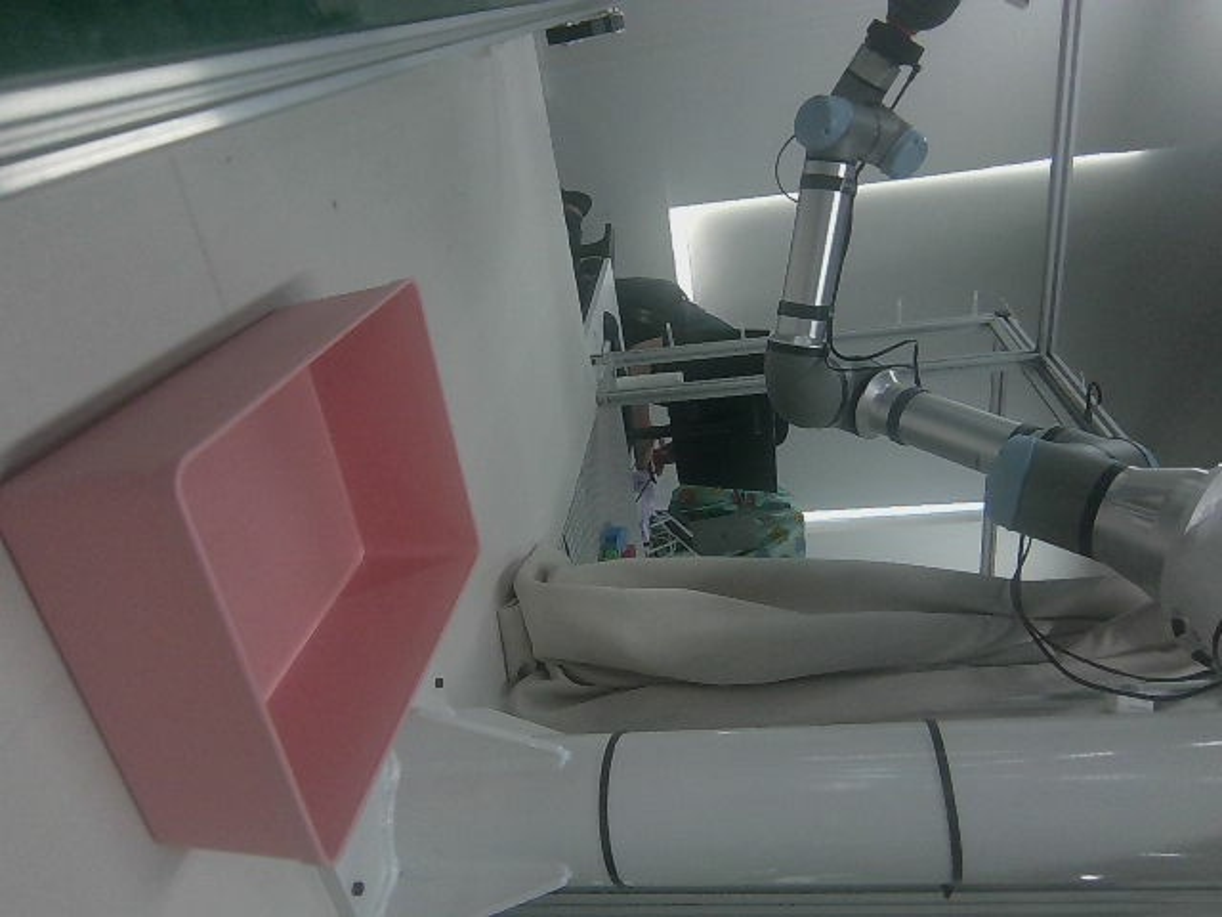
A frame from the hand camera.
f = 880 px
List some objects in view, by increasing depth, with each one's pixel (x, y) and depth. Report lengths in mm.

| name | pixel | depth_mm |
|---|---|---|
| pink plastic box | [249, 572] | 582 |
| beige curtain | [699, 642] | 1060 |
| metal frame | [1056, 383] | 1606 |

